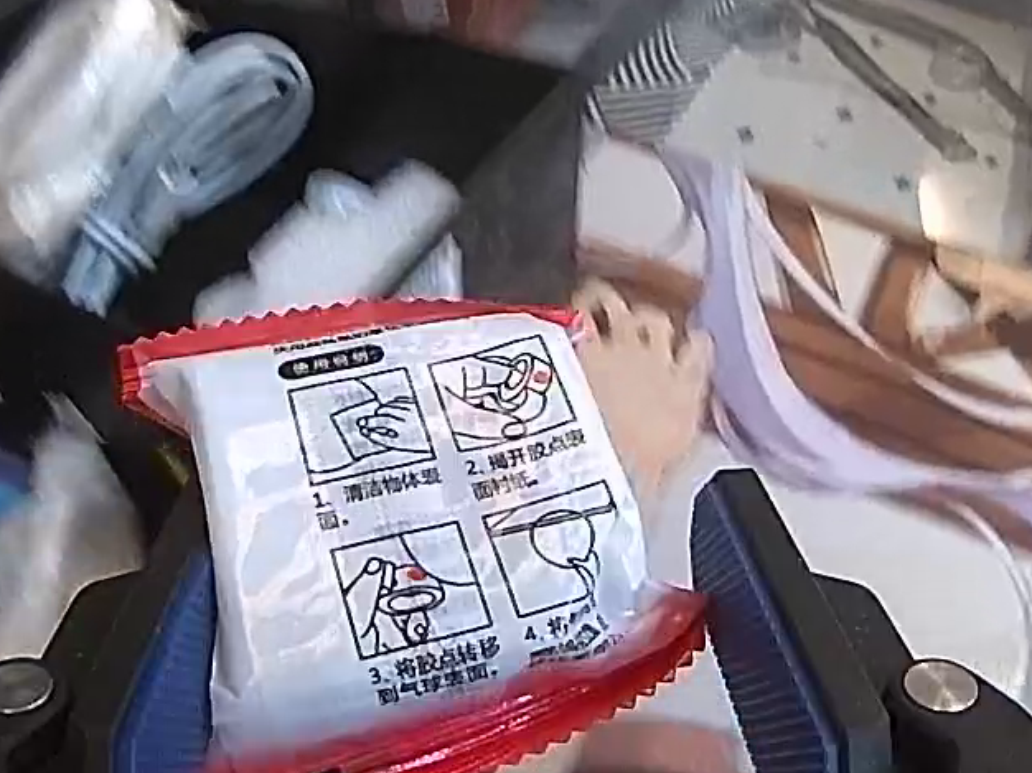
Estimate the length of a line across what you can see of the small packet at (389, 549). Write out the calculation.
Real size ≈ 4.5 cm
Edge pixels: (217, 581), (635, 505)
Size in pixels = √((635 - 217)² + (581 - 505)²) = 425 px
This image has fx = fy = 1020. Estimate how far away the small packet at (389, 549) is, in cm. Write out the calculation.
Distance = focal length × real size / size in pixels = 1020 × 4.5 / 425 = 10.8 cm
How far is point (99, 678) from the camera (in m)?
0.08
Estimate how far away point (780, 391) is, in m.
0.25
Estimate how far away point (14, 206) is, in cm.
22.8
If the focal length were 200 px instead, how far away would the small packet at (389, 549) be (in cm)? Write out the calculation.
Distance = focal length × real size / size in pixels = 200 × 4.5 / 425 = 2.1 cm
